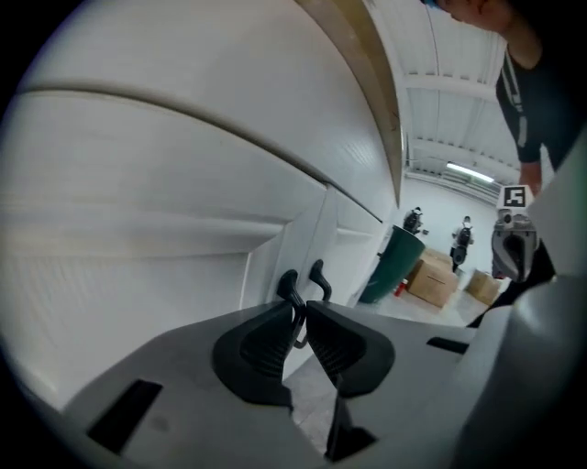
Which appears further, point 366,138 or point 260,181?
point 366,138

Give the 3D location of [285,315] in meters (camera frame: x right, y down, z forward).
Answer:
(-0.007, 0.057, 0.088)

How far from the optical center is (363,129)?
112mm

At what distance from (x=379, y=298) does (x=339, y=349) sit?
1272mm

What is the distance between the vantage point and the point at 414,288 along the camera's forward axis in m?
1.93

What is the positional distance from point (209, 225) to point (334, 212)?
103mm

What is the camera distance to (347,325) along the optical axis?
6.2 cm

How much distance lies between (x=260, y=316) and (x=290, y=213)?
6.9cm

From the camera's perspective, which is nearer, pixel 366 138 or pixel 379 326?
pixel 379 326

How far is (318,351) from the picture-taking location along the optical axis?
0.08 m

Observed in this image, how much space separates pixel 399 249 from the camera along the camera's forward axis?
830mm

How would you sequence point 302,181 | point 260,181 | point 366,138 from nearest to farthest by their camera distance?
1. point 260,181
2. point 302,181
3. point 366,138

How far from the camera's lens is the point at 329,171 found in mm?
102

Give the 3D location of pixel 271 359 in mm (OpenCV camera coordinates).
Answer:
(-16, 80, 70)

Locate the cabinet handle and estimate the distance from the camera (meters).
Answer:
(286, 283), 0.106 meters

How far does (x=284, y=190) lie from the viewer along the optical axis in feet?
0.28

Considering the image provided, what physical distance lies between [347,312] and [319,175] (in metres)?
0.10

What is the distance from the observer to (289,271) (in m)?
0.11
